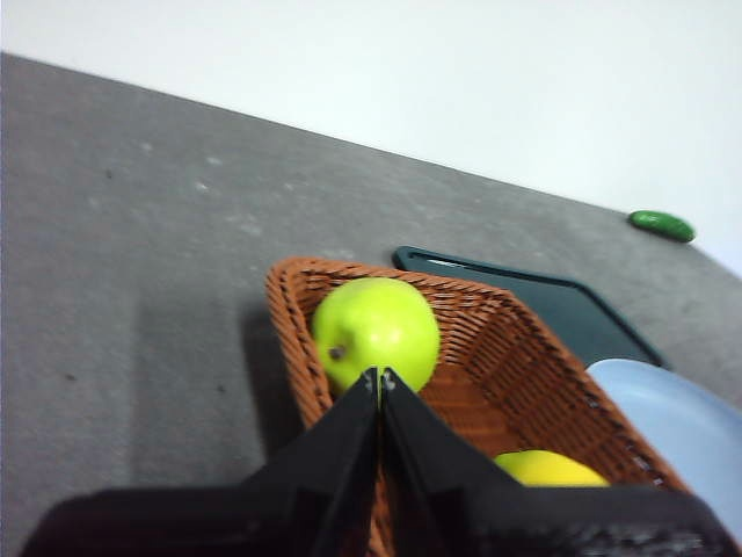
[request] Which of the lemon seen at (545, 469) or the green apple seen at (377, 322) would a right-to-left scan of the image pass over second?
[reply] the green apple
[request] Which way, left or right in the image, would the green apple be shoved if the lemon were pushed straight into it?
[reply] left
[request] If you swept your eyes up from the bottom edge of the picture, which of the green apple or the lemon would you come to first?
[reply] the lemon
